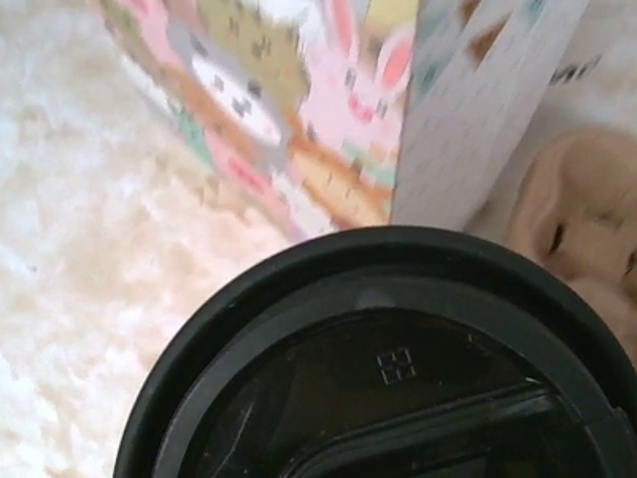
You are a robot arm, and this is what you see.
Relative to the camera, the spot at pixel (x=375, y=202) sits at a depth of 10 in.
The segment joining the spot at pixel (x=375, y=202) and the spot at pixel (x=572, y=207) has a length of 6 in.
The camera is separated from the spot at pixel (x=407, y=254) by 4 in.
The Euclidean distance from the spot at pixel (x=380, y=474) to the spot at pixel (x=131, y=153) measures 15 in.
